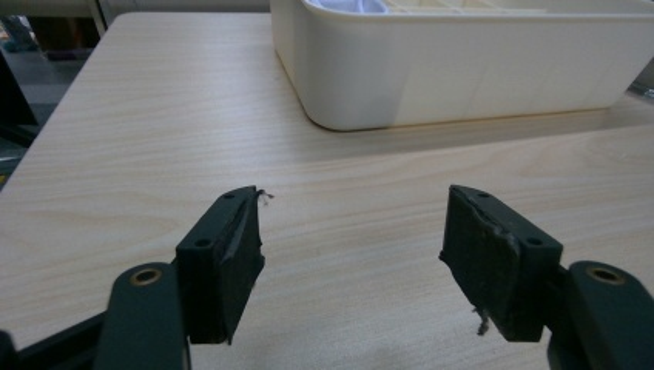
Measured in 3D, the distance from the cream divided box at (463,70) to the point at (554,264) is 179 millimeters.
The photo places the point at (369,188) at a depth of 192 millimeters.
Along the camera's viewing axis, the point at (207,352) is 117 millimeters out.
